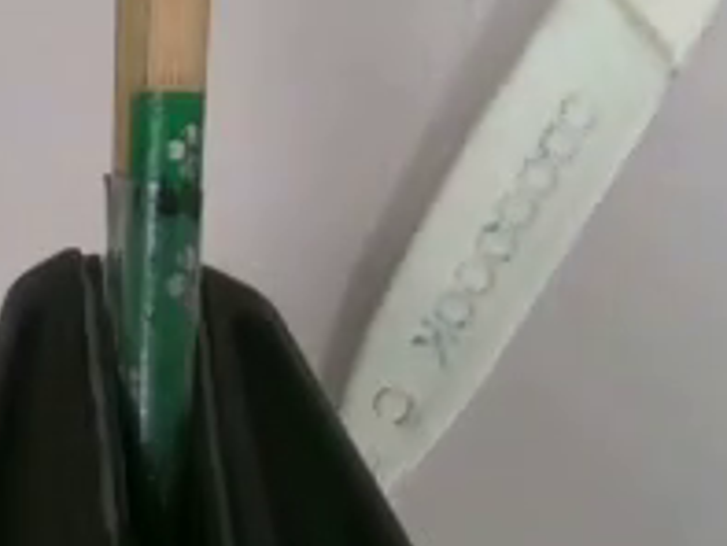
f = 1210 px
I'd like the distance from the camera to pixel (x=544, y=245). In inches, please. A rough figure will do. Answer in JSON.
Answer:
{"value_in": 9}
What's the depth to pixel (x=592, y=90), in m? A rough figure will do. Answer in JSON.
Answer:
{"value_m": 0.23}
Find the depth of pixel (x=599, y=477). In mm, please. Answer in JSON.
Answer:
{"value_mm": 234}
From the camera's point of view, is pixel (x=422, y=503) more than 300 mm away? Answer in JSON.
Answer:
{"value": false}
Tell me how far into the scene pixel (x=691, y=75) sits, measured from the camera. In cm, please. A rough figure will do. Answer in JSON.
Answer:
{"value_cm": 25}
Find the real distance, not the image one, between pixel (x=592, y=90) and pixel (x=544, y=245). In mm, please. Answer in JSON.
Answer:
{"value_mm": 29}
